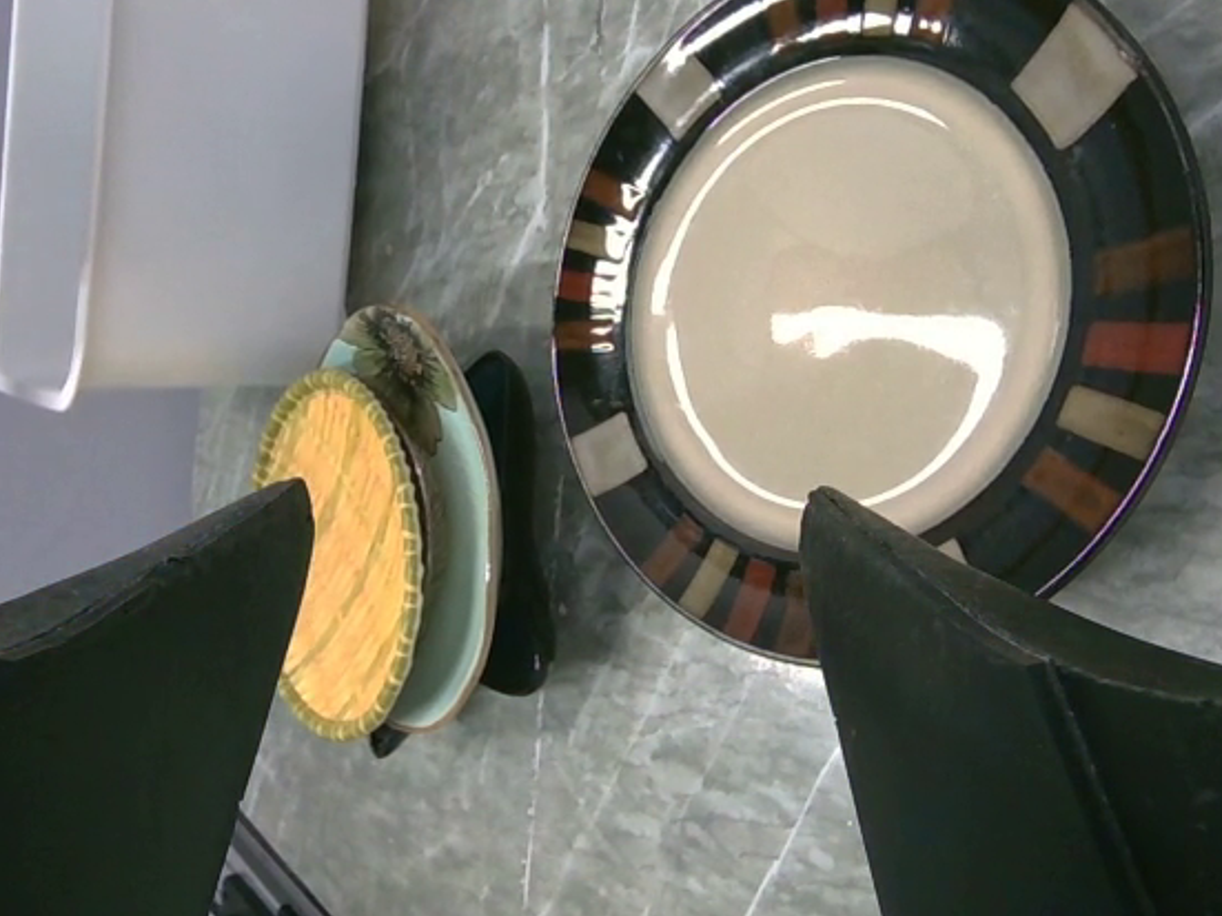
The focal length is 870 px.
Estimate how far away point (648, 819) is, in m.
0.359
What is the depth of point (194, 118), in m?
0.457
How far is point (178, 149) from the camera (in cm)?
45.2
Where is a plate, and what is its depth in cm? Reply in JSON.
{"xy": [886, 247], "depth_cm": 26.9}
